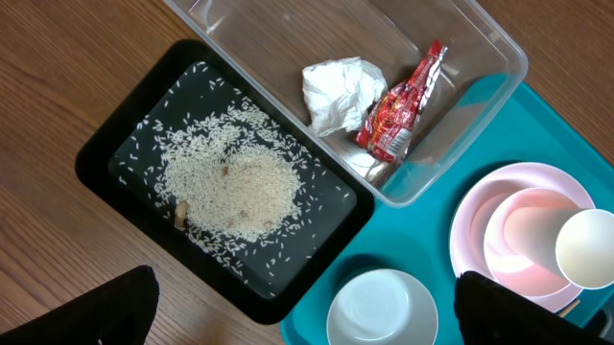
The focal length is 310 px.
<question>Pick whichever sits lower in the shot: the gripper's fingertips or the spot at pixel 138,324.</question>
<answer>the spot at pixel 138,324</answer>
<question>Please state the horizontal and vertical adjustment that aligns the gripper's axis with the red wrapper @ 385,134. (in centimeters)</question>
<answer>8.0 cm to the right / 3.5 cm down</answer>
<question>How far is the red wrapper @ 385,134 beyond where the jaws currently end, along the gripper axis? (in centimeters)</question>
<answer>24.2 cm</answer>
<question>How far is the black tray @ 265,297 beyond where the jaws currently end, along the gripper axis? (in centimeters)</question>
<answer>19.3 cm</answer>
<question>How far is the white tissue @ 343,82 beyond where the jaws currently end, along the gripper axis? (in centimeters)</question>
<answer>24.7 cm</answer>
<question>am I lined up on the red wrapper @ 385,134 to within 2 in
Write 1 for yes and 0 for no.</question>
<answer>0</answer>
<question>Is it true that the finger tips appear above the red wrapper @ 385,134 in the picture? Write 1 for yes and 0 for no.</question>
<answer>0</answer>
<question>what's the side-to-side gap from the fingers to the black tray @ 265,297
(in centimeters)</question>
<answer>5.1 cm to the left</answer>
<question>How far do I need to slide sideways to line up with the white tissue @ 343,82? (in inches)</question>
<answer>1.4 in to the right</answer>
